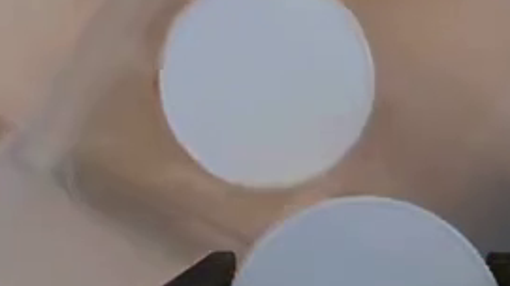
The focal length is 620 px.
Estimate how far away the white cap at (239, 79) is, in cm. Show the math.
Physical size ≈ 4.3 cm
Edge pixels: (160, 79), (373, 79)
Size in the image = 373 - 160 = 213 px
Depth = focal length * physical size / size in the image = 620 * 4.3 / 213 = 12.5 cm
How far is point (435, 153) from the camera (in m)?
0.215
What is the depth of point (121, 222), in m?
0.198
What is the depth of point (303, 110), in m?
0.128
